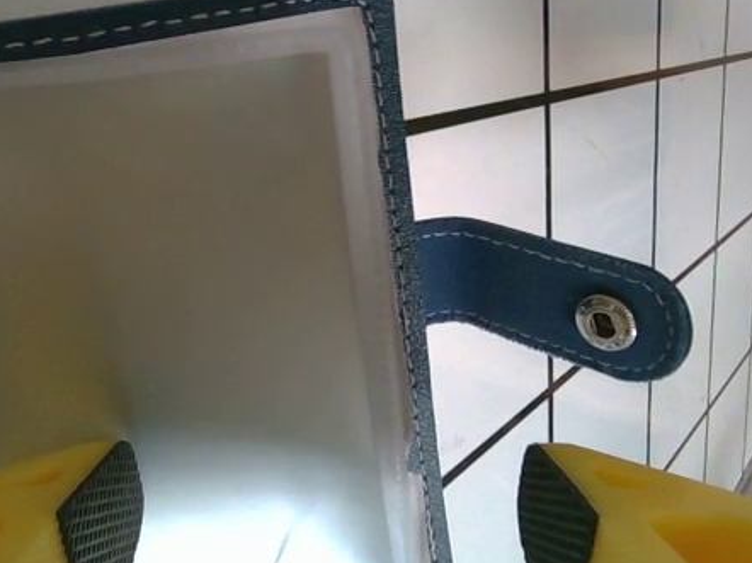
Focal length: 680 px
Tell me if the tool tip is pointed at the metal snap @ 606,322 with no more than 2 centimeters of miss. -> no
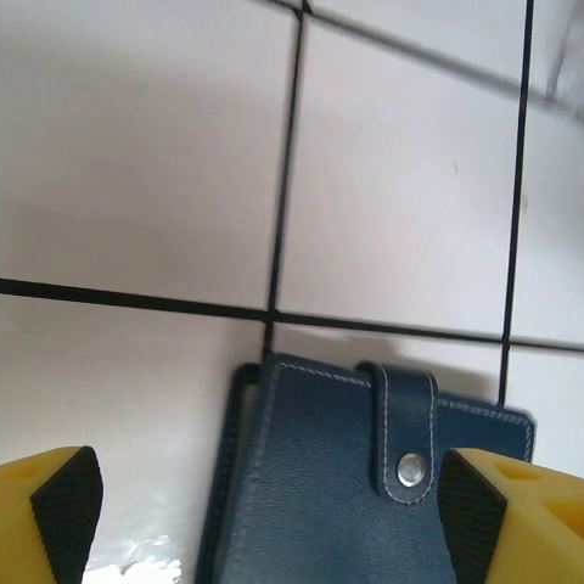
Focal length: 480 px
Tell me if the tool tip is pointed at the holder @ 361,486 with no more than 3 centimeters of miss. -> no
